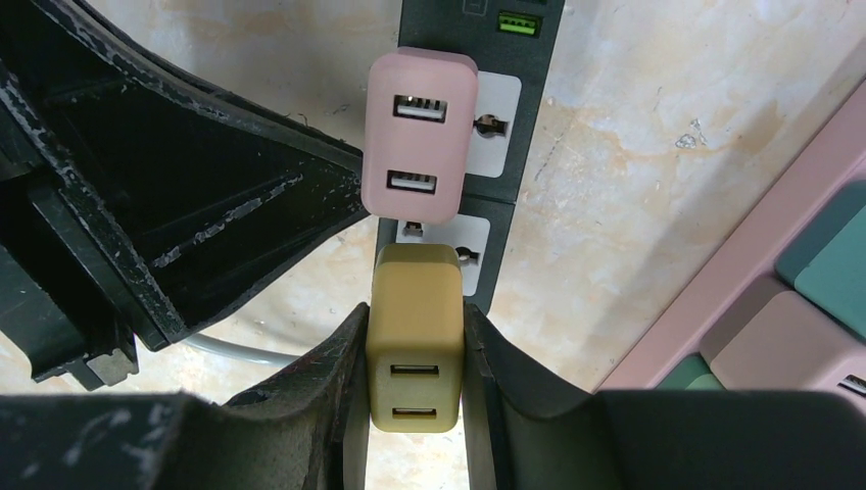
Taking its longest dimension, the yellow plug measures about 55 millimeters.
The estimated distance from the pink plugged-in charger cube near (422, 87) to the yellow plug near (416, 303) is 55 millimeters.
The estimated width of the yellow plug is 24 millimeters.
